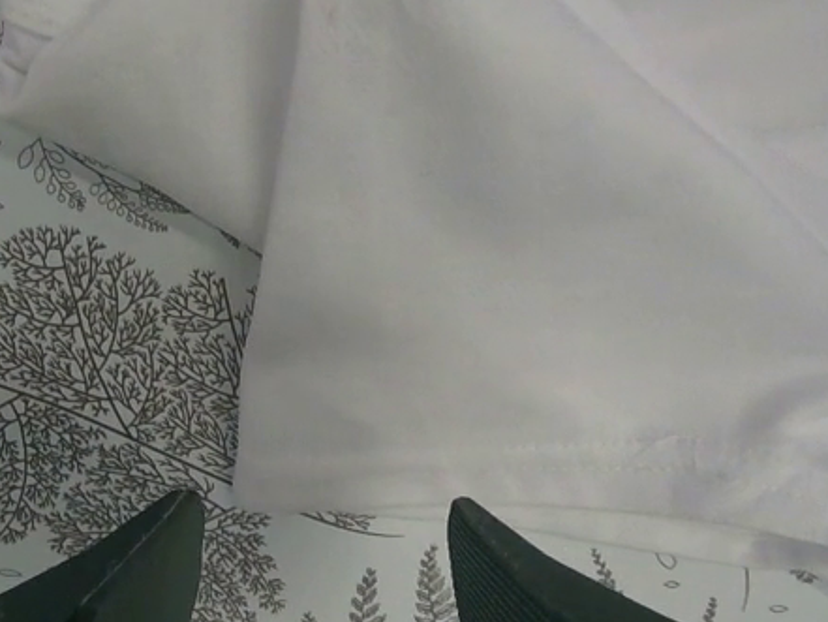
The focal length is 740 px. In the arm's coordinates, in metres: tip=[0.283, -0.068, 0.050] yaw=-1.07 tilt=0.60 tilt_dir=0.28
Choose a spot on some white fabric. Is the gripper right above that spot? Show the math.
White fabric: pixel (584, 309)
Where the gripper would land: (299, 454)
Error right in the picture ≈ 0.070 m
Error up in the picture ≈ 0.035 m
Picture right, in the arm's axes = (cos(yaw), sin(yaw)) = (cos(-1.07), sin(-1.07)) = (0.480, -0.877)
Picture up, in the arm's axes = (-sin(yaw), cos(yaw)) = (0.877, 0.480)
Move = error right × picture right + error up × picture up = 0.070 × (0.480, -0.877) + 0.035 × (0.877, 0.480) = (0.064, -0.045) m
New position = tip + move = (0.283, -0.068) + (0.064, -0.045) = (0.347, -0.113) m
Length of the move = √(0.064² + (-0.045)²) = 0.078 m
Lined up (within 0.02 m)? 0.078 ≥ 0.02, so no
